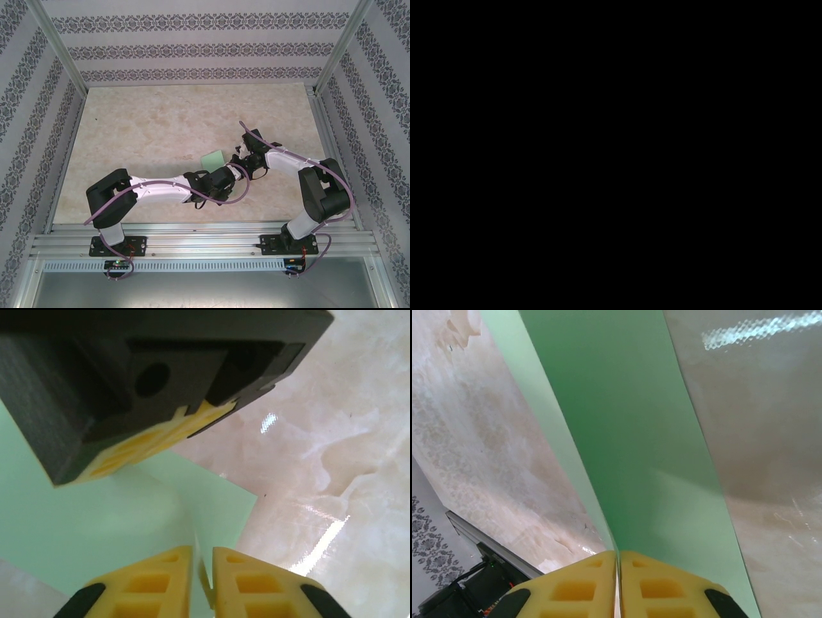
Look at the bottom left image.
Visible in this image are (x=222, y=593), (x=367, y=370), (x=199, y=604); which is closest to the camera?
(x=222, y=593)

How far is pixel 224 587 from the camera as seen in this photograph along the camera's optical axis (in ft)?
0.206

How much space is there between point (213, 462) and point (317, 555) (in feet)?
0.259

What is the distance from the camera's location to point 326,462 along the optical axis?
0.149m

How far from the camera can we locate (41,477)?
148mm

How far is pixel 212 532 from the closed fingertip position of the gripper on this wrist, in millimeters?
50

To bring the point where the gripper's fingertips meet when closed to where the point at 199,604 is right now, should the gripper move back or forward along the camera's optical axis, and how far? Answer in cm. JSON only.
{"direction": "forward", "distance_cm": 4.2}

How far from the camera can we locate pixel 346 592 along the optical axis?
13.8 cm

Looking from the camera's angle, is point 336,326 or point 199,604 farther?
point 336,326

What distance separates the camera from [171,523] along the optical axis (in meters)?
0.144

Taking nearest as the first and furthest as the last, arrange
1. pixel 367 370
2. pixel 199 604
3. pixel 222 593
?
1. pixel 222 593
2. pixel 199 604
3. pixel 367 370

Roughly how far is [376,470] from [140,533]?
143mm

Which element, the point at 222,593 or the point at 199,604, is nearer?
the point at 222,593

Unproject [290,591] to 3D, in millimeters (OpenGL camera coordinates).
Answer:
(22, -30, -60)

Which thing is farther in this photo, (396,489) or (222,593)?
(396,489)

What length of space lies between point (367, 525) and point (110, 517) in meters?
0.148

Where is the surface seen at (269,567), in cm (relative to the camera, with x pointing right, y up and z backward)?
(2.0, -2.9, -7.3)

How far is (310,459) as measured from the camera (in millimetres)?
149

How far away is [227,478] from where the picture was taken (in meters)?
0.148

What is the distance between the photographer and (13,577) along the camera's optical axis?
5.48 inches

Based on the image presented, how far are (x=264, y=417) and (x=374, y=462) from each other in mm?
70

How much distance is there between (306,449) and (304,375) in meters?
0.047

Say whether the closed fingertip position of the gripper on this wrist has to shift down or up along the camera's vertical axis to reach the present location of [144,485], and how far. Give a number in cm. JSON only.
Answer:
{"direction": "up", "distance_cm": 2.3}

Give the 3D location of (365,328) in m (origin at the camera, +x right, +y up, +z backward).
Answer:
(0.107, 0.089, -0.162)

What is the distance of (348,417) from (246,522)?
0.090 metres

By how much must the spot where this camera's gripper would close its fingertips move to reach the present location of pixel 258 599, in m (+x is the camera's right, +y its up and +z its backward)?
(0.013, 0.004, 0.036)

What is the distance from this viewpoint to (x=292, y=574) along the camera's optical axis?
69mm
